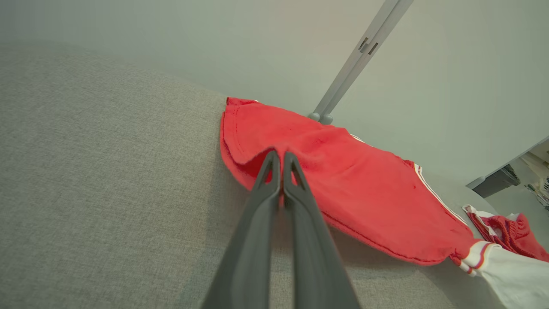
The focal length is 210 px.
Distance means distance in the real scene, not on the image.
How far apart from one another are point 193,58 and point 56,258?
53.4cm

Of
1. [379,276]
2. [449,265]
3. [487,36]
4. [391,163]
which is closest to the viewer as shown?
[379,276]

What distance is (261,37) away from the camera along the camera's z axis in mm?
525

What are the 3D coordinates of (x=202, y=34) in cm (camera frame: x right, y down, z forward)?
(-17.7, -28.0, 51.7)

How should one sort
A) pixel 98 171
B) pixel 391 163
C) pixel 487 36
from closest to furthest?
pixel 98 171 → pixel 391 163 → pixel 487 36

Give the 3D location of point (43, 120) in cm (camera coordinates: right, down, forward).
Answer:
(-21.3, -2.5, 18.3)

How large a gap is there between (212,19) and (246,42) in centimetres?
9.4

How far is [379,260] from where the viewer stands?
223 mm

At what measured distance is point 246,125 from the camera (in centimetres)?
28.7

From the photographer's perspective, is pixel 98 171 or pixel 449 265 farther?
pixel 449 265

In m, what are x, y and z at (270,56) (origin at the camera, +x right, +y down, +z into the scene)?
(-0.008, -0.243, 0.557)

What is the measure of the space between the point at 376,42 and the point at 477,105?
18.69 inches

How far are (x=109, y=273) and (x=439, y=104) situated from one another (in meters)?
0.903

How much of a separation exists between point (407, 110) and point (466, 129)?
0.295m

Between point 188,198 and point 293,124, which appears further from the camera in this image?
point 293,124

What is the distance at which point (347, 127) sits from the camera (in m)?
0.749

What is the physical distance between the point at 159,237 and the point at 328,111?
63.0 cm

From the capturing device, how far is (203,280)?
0.150 meters

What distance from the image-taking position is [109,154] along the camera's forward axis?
186 mm

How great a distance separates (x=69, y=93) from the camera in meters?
0.216

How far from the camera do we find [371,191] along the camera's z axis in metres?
0.291

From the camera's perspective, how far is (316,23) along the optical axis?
1.659 ft

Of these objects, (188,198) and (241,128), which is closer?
(188,198)
